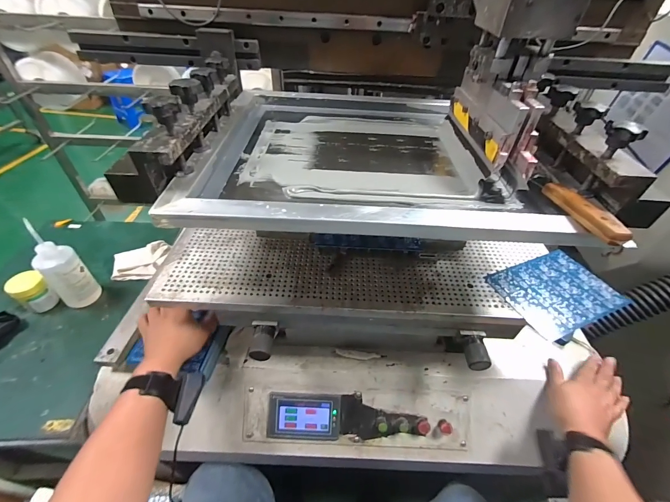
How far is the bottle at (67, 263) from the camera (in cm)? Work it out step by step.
Endpoints: (22, 218), (97, 300)
True size ≈ 24.5 cm
Apparent size = sqrt((97 - 22)^2 + (300 - 218)^2) = 111 px
Focal length ≈ 300 px
Depth = focal length * true size / apparent size = 300 * 24.5 / 111 = 66.2 cm
